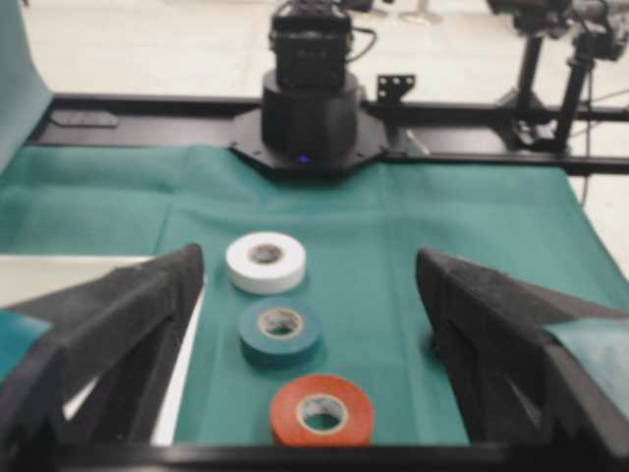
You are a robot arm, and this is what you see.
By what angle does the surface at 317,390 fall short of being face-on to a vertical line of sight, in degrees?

9 deg.

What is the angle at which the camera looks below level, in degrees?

34 deg.

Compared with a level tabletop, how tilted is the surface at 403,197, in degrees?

0 deg.

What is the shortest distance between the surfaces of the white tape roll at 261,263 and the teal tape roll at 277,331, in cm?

3.0cm.

